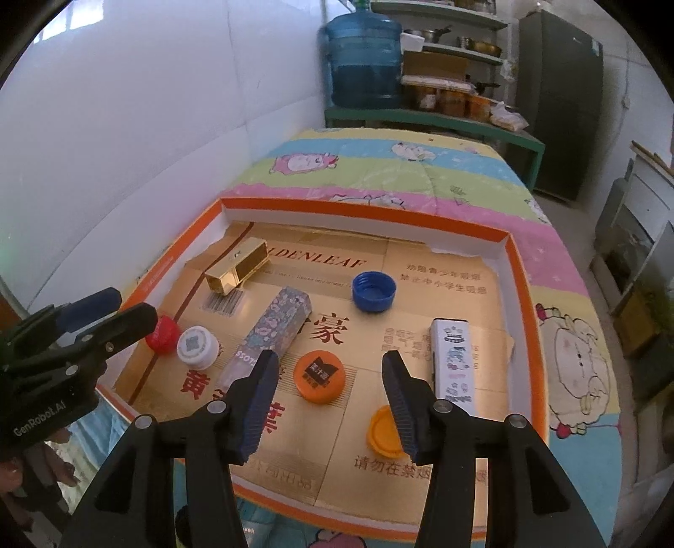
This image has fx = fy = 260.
### Depth reading at the orange cap seen at 319,375? Measure in mm. Return JSON.
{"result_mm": 138}

### From where this photo was taken, how far away is the point at 477,189? Measure in mm. Return JSON.
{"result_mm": 316}

### How far is it from the point at 357,388 over to the orange cap seen at 319,375? Measure in mm. Return JSON.
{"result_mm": 25}

### Is the orange-rimmed tray seen at 520,270 less than 100 mm away from where the picture was taken? Return JSON.
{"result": false}

